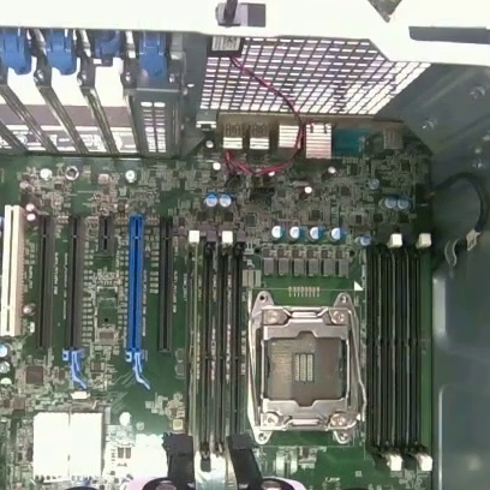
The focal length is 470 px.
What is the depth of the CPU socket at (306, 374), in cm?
31.7
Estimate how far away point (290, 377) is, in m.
0.323
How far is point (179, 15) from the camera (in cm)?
18.1
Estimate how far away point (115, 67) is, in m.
0.222
